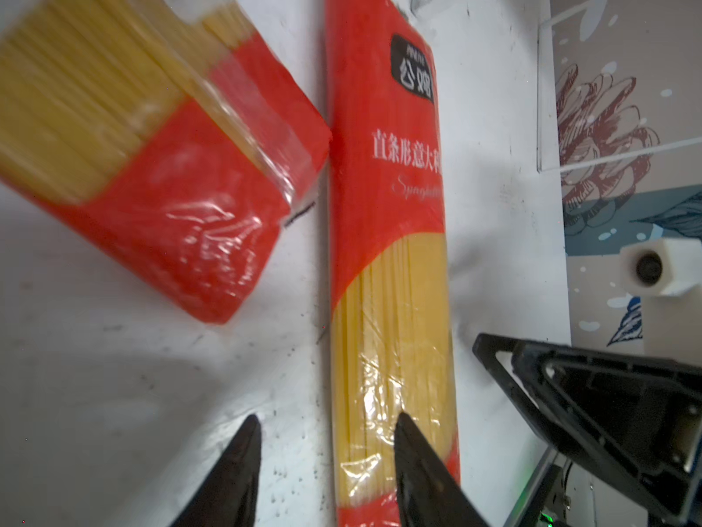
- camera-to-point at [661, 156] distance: 47.0 centimeters
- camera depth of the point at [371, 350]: 13.2 centimeters
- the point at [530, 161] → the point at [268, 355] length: 40.0 centimeters
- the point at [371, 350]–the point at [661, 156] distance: 58.6 centimeters
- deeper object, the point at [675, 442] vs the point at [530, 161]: the point at [530, 161]
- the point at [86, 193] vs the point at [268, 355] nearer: the point at [86, 193]
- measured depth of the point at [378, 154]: 13.1 centimeters
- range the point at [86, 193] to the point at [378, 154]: 10.4 centimeters
